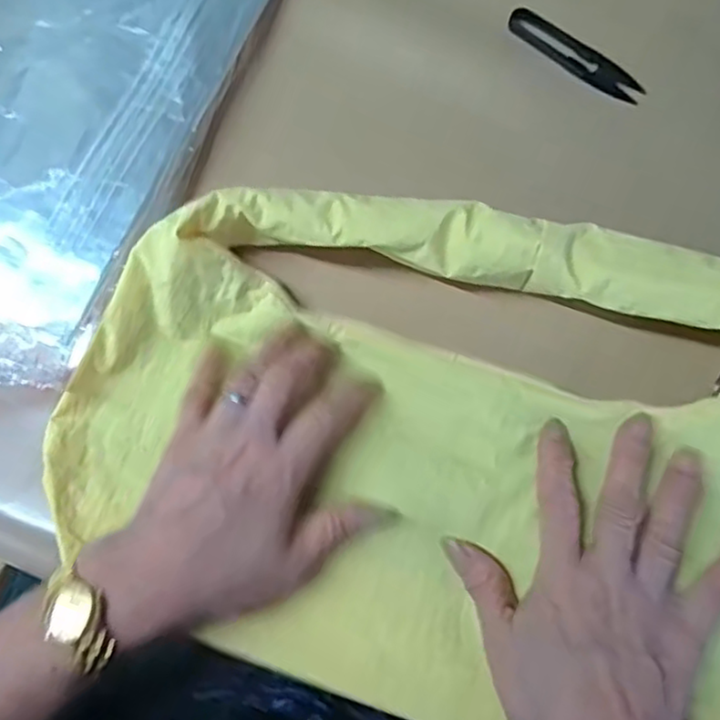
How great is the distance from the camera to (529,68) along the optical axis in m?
0.454

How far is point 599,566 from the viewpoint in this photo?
13.56 inches

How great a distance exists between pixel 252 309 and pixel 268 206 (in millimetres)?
62

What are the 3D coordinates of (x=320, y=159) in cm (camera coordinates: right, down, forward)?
(-2.7, -12.9, 42.9)

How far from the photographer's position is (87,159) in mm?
410

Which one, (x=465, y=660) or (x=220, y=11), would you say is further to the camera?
(x=220, y=11)

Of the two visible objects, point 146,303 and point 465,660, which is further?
point 146,303

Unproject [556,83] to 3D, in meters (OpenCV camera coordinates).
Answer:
(0.127, -0.184, 0.451)

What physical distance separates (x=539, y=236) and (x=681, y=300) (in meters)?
0.077

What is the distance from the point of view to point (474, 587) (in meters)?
0.351

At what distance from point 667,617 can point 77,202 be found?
391mm

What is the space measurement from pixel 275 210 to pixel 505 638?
24.7 cm

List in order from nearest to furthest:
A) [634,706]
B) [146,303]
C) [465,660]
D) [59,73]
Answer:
[634,706]
[465,660]
[146,303]
[59,73]

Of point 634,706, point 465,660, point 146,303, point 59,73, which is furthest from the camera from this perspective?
point 59,73

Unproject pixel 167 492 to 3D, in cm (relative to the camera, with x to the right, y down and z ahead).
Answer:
(-9.6, 6.4, 32.9)

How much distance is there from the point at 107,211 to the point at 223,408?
15.3 cm

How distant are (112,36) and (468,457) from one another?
0.354 meters

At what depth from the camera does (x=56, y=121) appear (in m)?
0.416

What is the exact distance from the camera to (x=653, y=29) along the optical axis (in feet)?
1.517

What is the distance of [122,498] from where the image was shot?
364 mm

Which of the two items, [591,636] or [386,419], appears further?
[386,419]

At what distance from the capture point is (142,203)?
16.11 inches

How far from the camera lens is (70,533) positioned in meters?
0.347
